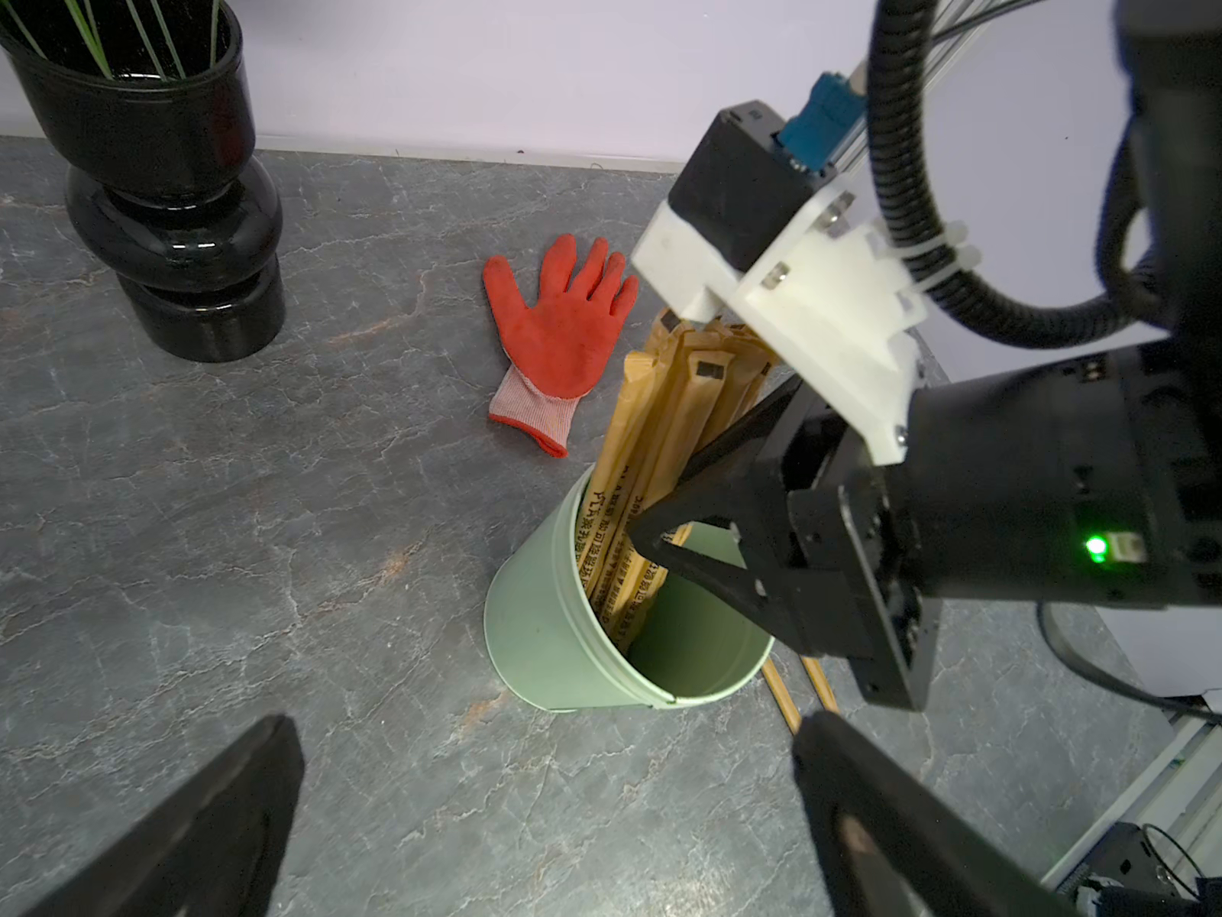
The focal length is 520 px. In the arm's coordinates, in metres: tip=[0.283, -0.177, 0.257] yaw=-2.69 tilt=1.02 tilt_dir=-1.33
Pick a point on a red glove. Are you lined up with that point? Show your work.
Red glove: at (556, 334)
Spot straight below the gripper: (403, 756)
Error right in the picture ≈ 0.091 m
Error up in the picture ≈ 0.300 m
Picture right, in the arm's axes = (cos(yaw), sin(yaw)) = (cos(-2.69), sin(-2.69)) = (-0.900, -0.436)
Picture up, in the arm's axes = (-sin(yaw), cos(yaw)) = (0.436, -0.900)
Move = error right * picture right + error up * picture up = 0.091 * (-0.900, -0.436) + 0.300 * (0.436, -0.900) = (0.049, -0.310) m
Target = tip + move = (0.283, -0.177) + (0.049, -0.310) = (0.332, -0.487) m
Distance to move = sqrt(0.049^2 + (-0.310)^2) = 0.314 m
Lined up (within 0.02 m)? 0.314 >= 0.02, so no
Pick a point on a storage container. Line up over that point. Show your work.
Storage container: at (537, 636)
Spot straight below the gripper: (403, 756)
Error right in the picture ≈ 0.047 m
Error up in the picture ≈ 0.047 m
Picture right, in the arm's axes = (cos(yaw), sin(yaw)) = (cos(-2.69), sin(-2.69)) = (-0.900, -0.436)
Picture up, in the arm's axes = (-sin(yaw), cos(yaw)) = (0.436, -0.900)
Move = error right * picture right + error up * picture up = 0.047 * (-0.900, -0.436) + 0.047 * (0.436, -0.900) = (-0.022, -0.063) m
Target = tip + move = (0.283, -0.177) + (-0.022, -0.063) = (0.261, -0.240) m
Distance to move = sqrt((-0.022)^2 + (-0.063)^2) = 0.067 m
Lined up before the move (within 0.02 m)? 0.067 >= 0.02, so no
